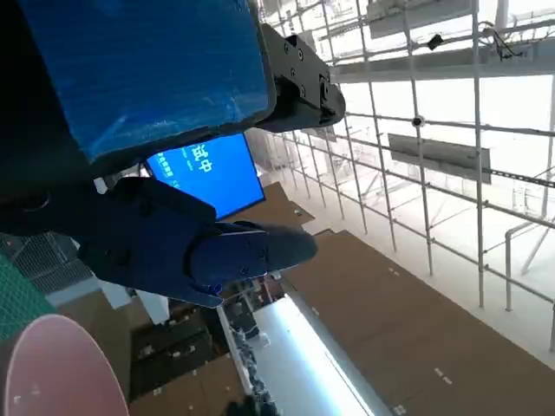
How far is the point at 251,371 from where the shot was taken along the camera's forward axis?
2568mm

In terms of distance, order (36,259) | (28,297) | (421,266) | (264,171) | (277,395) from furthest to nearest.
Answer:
(264,171) → (421,266) → (277,395) → (36,259) → (28,297)

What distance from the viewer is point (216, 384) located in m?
2.37

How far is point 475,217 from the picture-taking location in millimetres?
3390

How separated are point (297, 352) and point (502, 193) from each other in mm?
2340

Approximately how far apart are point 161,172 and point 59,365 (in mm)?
851

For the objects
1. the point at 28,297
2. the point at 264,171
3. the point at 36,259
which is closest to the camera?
the point at 28,297

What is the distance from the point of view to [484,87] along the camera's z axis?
2844mm

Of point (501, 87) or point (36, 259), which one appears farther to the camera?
point (501, 87)

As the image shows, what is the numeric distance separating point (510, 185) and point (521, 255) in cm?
63.2

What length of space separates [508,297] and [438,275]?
0.66 meters

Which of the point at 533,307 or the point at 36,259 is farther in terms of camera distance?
the point at 533,307

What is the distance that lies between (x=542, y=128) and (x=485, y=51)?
73.4 centimetres

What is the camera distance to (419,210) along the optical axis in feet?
13.26

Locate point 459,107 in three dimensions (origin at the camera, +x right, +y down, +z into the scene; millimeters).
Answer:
(1686, -953, 3112)

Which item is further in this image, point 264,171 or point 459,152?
point 264,171

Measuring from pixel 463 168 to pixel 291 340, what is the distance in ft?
7.56

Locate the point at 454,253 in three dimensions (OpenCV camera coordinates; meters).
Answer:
(1.812, 0.440, 3.433)

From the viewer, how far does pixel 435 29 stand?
9.825 ft

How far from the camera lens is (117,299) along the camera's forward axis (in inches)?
39.74

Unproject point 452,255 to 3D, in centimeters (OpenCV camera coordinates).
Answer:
(182.5, 46.8, 351.0)

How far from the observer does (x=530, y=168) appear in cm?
275.9

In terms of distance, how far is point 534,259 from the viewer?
2931mm
